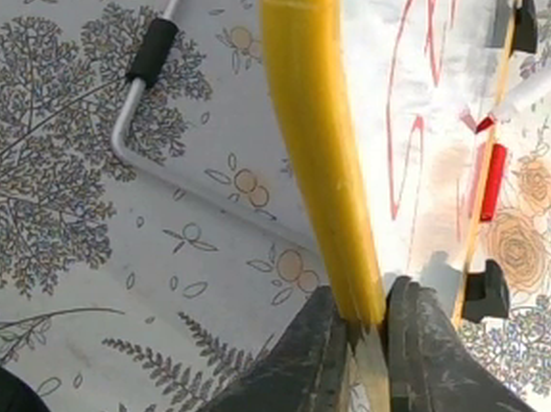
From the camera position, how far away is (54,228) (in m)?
0.28

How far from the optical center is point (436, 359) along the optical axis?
0.10m

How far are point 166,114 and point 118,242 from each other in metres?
0.05

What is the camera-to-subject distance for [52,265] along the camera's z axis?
277 millimetres

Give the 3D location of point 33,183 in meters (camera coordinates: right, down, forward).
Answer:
(-0.077, -0.008, 0.282)

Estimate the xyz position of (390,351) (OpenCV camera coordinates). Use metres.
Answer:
(0.016, 0.020, 0.111)

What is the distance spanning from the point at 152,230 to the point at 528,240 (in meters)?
0.19

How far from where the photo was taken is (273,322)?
12.26 inches

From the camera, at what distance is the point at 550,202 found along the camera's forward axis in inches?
16.19

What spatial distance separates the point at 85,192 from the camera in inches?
11.40

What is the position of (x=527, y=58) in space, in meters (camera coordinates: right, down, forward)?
(0.133, -0.078, 0.421)

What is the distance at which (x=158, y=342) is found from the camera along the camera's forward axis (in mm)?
288

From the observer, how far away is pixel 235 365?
0.30m

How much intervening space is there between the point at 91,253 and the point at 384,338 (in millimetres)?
179

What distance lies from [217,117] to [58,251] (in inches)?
3.17

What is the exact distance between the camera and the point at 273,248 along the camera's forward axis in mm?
320

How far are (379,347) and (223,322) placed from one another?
0.18 meters
